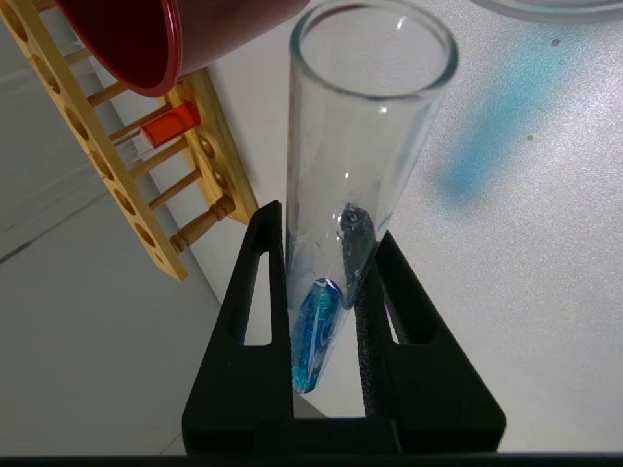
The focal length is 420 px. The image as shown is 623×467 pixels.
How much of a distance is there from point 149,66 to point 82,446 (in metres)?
0.598

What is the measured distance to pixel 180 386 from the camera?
0.654 meters

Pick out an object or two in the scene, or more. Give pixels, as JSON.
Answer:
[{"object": "blue tube", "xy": [352, 163]}]

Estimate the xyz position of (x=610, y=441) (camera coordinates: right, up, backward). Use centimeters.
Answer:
(15.4, -10.8, -22.8)

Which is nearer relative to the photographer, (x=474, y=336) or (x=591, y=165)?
(x=591, y=165)

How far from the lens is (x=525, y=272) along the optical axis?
196mm

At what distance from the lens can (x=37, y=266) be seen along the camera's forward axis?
0.448m

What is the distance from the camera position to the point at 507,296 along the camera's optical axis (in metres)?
0.215

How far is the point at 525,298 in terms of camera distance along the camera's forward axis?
0.207m

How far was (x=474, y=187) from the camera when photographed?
18.7 centimetres

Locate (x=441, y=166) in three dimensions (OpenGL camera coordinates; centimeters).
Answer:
(5.8, 3.0, -19.2)

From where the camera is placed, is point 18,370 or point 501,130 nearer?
point 501,130

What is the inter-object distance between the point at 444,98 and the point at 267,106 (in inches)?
4.64

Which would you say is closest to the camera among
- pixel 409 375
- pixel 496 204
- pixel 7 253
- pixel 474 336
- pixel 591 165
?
pixel 409 375

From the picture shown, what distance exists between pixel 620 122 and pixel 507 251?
2.97 inches

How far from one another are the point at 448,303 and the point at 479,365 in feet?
0.168

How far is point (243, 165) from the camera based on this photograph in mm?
318

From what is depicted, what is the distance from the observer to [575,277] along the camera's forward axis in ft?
0.592
